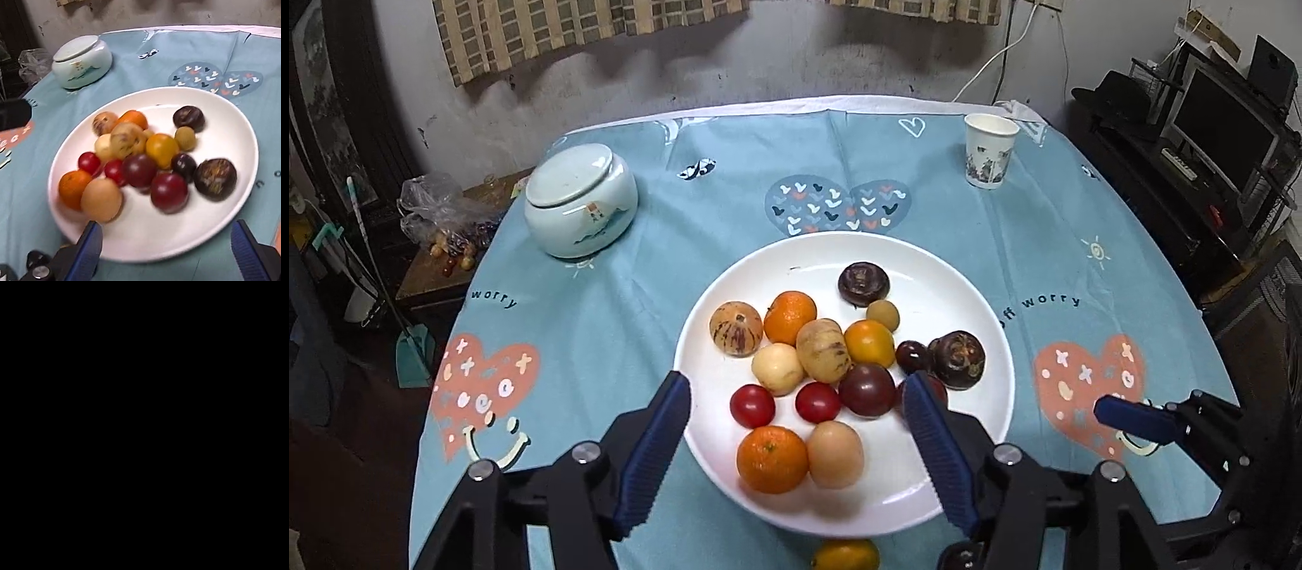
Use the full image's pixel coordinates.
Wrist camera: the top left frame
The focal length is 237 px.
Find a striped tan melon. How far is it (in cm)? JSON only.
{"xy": [127, 140], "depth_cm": 25.1}
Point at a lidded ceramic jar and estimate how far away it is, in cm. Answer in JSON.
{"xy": [81, 67], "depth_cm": 42.5}
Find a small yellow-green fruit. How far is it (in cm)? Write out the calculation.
Pixel: (185, 138)
Edge pixels: (180, 127), (192, 150)
Apparent size = sqrt((192 - 180)^2 + (150 - 127)^2) = 26 px
Real size: about 3.1 cm
Distance = focal length * real size / apparent size = 237 * 3.1 / 26 = 28.3 cm
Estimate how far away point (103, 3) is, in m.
1.009
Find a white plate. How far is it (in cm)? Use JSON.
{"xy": [221, 217], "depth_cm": 21.1}
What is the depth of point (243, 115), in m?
0.270
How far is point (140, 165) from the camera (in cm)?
24.2
